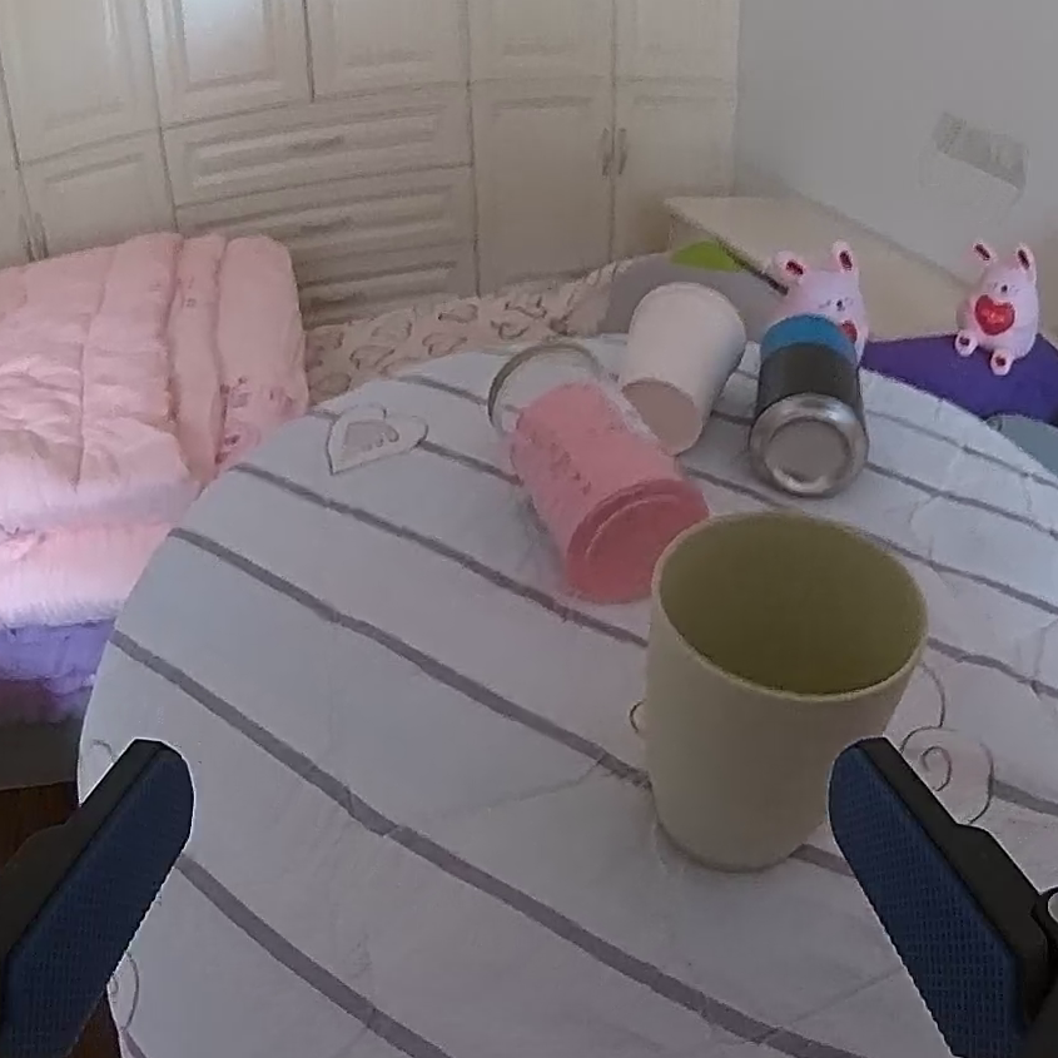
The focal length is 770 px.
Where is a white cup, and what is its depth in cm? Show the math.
Location: (685, 341)
Edges: (627, 335), (721, 387)
Span in the image = √((721 - 627)² + (387 - 335)²) = 107 px
Actual span ≈ 6.2 cm
Distance from the camera = focal length · actual span / span in the image = 770 · 6.2 / 107 = 44.6 cm
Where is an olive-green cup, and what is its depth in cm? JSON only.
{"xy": [789, 629], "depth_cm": 23.4}
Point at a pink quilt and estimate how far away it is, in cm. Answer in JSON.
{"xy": [4, 448], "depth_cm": 74.1}
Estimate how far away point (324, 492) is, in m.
0.403
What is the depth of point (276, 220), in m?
1.815
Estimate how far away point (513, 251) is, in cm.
204.4
